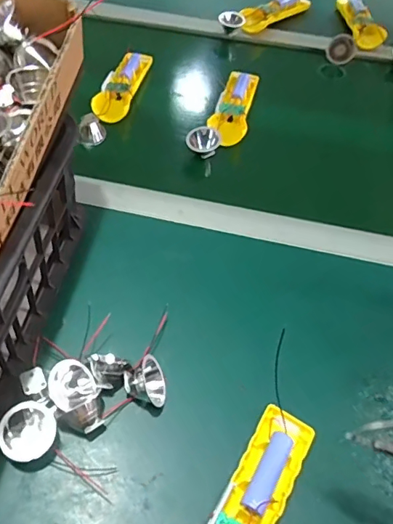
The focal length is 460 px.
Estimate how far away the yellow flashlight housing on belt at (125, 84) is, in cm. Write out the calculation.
Opposite edges: (137, 52), (102, 123)
Actual size ≈ 11.7 cm
Size in the image = √((137 − 102)² + (123 − 52)²) = 79 px
Depth = focal length × actual size ÷ size in the image = 460 × 11.7 ÷ 79 = 68.1 cm
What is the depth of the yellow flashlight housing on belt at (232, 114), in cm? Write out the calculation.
Opposite edges: (240, 71), (222, 147)
Actual size ≈ 11.1 cm
Size in the image = √((240 − 222)² + (147 − 71)²) = 78 px
Depth = focal length × actual size ÷ size in the image = 460 × 11.1 ÷ 78 = 65.5 cm
